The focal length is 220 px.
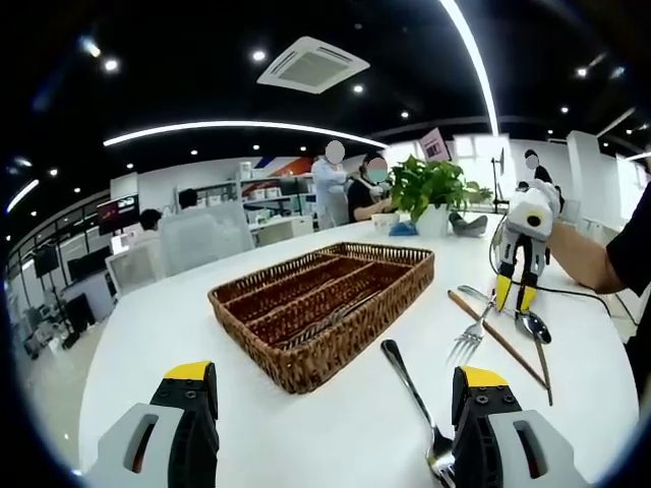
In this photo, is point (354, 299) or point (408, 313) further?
point (354, 299)

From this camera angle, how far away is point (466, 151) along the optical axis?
383.6cm

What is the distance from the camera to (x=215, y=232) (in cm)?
87.0

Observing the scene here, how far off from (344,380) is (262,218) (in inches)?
135.68

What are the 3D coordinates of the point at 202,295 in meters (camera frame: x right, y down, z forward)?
(-0.324, 0.073, 0.441)

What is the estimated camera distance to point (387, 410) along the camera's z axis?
14.4cm

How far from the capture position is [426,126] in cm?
381.8

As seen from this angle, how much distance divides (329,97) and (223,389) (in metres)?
3.894

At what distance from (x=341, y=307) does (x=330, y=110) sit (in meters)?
4.154

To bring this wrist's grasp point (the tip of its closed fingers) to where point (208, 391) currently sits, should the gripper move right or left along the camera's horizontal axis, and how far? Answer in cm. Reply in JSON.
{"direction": "left", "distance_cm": 5.6}

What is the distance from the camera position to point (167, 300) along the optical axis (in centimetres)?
42.6

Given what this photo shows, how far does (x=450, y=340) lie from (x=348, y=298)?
0.165 meters

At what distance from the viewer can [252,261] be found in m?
0.702

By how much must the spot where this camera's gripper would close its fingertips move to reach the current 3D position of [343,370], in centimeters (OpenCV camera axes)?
(0.8, 5.6, 7.4)

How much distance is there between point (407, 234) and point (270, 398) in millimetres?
784

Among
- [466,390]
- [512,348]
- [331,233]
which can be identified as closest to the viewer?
[466,390]

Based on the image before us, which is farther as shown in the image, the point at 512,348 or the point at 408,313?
the point at 408,313

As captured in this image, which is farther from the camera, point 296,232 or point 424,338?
point 296,232

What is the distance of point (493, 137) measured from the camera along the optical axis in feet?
10.463

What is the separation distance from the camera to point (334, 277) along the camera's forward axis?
42.2 centimetres

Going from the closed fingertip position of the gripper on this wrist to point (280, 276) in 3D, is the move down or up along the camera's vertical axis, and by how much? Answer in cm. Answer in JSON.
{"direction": "up", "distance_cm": 2.8}

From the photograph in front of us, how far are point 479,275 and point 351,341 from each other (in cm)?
32.2

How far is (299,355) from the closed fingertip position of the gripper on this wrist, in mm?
52

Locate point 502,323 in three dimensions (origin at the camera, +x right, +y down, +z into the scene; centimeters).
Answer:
(21.6, 7.7, 21.2)

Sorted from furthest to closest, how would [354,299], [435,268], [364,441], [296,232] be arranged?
1. [296,232]
2. [435,268]
3. [354,299]
4. [364,441]

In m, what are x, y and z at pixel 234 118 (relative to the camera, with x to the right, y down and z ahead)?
(-1.788, -2.539, 2.769)

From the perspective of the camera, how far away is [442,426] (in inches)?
4.50
